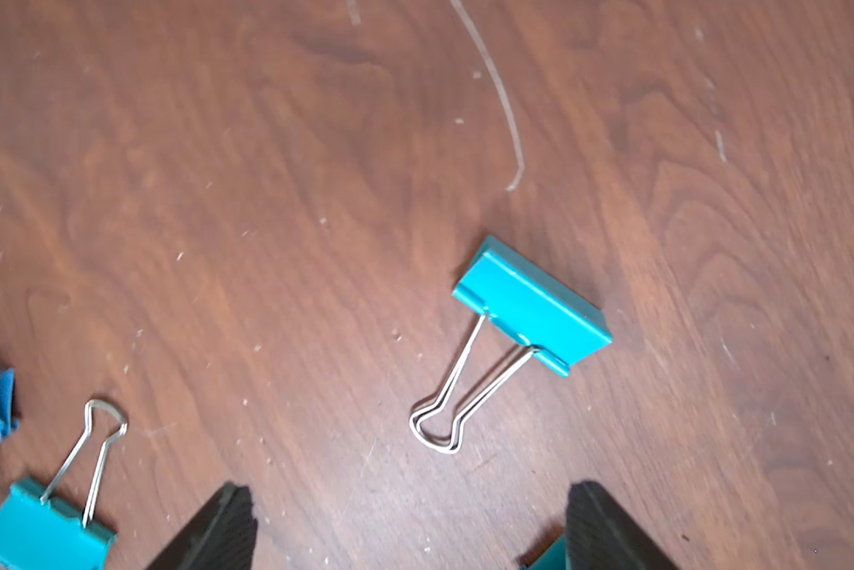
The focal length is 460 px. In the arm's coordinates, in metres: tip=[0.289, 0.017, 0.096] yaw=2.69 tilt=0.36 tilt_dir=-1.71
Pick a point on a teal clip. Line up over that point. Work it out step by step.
Teal clip: at (532, 310)
Spot straight below the gripper: (443, 359)
Gap right in the picture ≈ 0.032 m
Gap up in the picture ≈ 0.022 m
Picture right, in the arm's axes = (cos(yaw), sin(yaw)) = (cos(2.69), sin(2.69)) = (-0.900, 0.436)
Picture up, in the arm's axes = (-sin(yaw), cos(yaw)) = (-0.436, -0.900)
Move = gap right * picture right + gap up * picture up = 0.032 * (-0.900, 0.436) + 0.022 * (-0.436, -0.900) = (-0.038, -0.006) m
Target = tip + move = (0.289, 0.017) + (-0.038, -0.006) = (0.251, 0.011) m
Length of the move = sqrt((-0.038)^2 + (-0.006)^2) = 0.038 m
Already lined up (within 0.02 m)? 0.038 >= 0.02, so no
